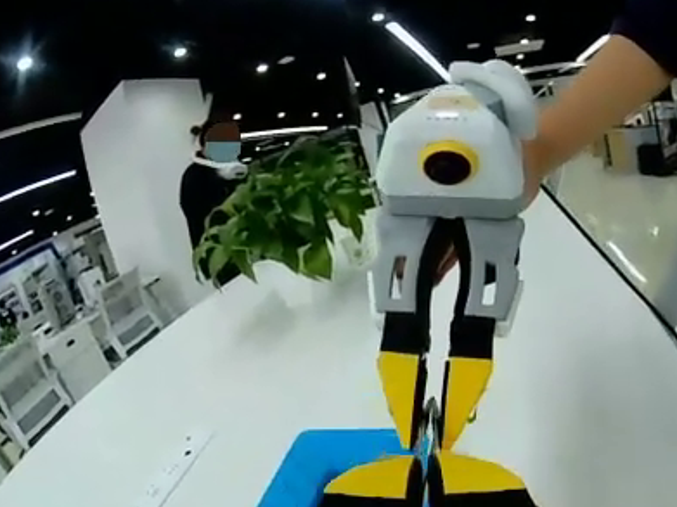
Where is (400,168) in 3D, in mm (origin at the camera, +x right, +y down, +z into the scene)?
(29, -41, 173)

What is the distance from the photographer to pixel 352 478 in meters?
0.09

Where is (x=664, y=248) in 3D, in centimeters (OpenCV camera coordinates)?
(251.8, -11.5, 203.4)

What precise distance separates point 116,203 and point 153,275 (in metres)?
0.84

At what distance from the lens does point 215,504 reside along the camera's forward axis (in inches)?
11.85

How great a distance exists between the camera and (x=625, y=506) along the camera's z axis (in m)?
0.14

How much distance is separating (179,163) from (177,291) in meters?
1.19

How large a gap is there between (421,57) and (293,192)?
5.03 meters

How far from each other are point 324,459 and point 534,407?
0.667ft

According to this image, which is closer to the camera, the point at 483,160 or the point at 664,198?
the point at 483,160

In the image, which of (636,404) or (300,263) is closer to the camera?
(636,404)

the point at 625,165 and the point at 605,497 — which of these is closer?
the point at 605,497

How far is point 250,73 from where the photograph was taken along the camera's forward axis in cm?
410.9

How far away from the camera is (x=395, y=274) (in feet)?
0.64

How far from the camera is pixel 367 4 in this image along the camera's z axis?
3.34 m

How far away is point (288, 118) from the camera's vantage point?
5.26m

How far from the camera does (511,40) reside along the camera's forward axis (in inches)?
177.95

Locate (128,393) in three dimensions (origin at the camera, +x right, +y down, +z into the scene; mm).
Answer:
(-472, 278, 657)

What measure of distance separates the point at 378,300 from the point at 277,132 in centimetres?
542.6

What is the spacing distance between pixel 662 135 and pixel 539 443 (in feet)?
19.86

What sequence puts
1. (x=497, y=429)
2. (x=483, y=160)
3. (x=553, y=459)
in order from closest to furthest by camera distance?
(x=483, y=160) < (x=553, y=459) < (x=497, y=429)

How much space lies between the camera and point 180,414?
0.51 metres

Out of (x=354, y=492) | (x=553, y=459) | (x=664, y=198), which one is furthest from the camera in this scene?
(x=664, y=198)
